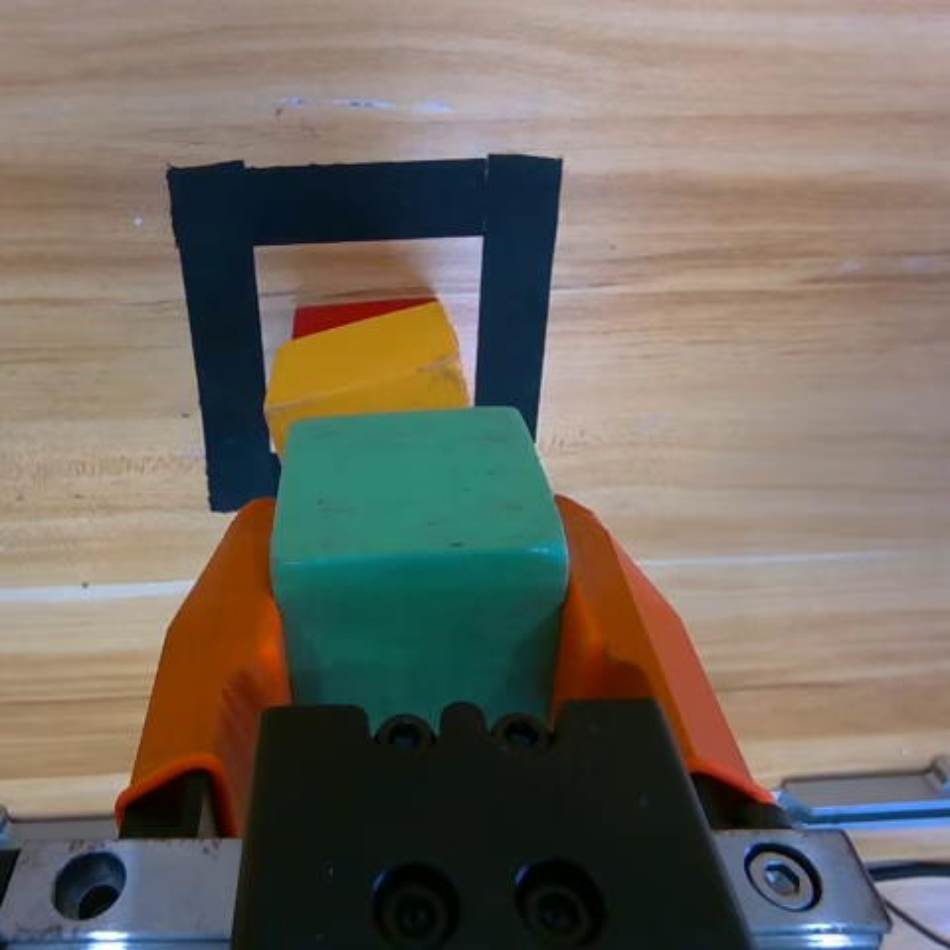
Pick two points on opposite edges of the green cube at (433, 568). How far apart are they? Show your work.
Physical size ≈ 3.9 cm
Opposite edges: (274, 576), (568, 562)
Apparent size = √((568 - 274)² + (576 - 562)²) = 294 px
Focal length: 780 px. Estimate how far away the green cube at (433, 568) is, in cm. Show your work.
Depth = focal length × physical size / apparent size = 780 × 3.9 / 294 = 10.3 cm
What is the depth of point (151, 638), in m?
0.27
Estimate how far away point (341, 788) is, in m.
0.07
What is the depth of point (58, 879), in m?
0.07
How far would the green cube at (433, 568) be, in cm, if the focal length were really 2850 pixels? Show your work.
Depth = focal length × physical size / apparent size = 2850 × 3.9 / 294 = 37.8 cm
